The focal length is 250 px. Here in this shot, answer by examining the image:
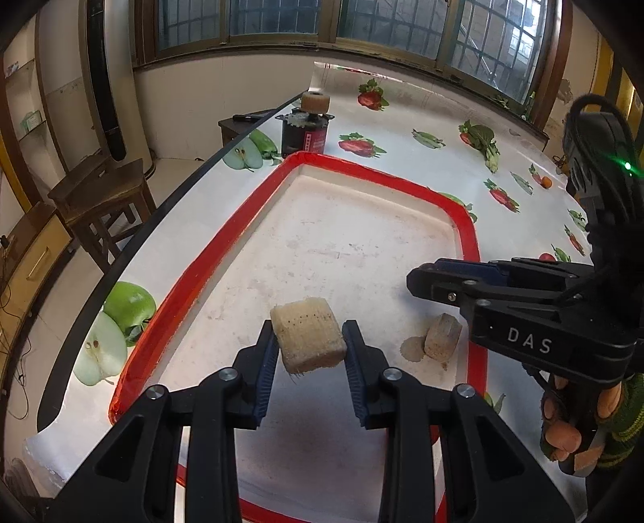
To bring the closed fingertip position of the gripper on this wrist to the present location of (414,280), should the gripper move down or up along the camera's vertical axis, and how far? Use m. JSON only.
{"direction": "up", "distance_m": 0.024}

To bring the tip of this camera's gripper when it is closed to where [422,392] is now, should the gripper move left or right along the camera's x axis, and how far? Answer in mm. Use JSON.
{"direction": "right", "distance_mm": 37}

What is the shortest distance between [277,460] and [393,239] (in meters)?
0.203

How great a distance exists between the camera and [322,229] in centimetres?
22.2

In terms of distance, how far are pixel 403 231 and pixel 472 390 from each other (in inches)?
7.42

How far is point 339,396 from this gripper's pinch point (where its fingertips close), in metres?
0.051

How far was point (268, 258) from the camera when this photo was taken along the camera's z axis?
0.197 meters

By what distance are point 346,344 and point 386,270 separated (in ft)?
0.362

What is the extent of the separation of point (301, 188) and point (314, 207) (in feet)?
0.113

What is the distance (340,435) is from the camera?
0.121 meters

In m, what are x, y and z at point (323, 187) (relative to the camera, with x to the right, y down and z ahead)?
(0.015, -0.084, 0.264)

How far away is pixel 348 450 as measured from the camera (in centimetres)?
11.5

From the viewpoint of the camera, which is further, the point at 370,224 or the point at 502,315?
the point at 370,224

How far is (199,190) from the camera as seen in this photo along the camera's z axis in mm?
220

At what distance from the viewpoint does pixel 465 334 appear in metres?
0.168

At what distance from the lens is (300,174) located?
0.899 feet

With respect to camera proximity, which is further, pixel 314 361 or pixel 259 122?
pixel 259 122

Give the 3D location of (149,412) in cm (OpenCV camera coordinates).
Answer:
(-5.0, 4.7, 5.5)

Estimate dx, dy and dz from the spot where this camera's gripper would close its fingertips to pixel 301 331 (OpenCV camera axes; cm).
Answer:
(-0.3, -0.5, -2.3)

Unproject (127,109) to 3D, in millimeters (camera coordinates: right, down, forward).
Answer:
(-1225, -1041, 1083)

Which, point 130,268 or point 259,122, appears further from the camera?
point 259,122

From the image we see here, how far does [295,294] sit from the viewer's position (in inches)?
7.04

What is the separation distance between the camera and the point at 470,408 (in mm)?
56

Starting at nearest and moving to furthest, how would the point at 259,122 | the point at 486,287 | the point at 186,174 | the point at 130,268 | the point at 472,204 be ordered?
1. the point at 486,287
2. the point at 130,268
3. the point at 472,204
4. the point at 259,122
5. the point at 186,174

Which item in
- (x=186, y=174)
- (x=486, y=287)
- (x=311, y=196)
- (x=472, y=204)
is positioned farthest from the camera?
(x=186, y=174)

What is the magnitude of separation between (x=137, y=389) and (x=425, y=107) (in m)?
0.695

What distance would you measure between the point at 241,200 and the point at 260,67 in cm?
136.1
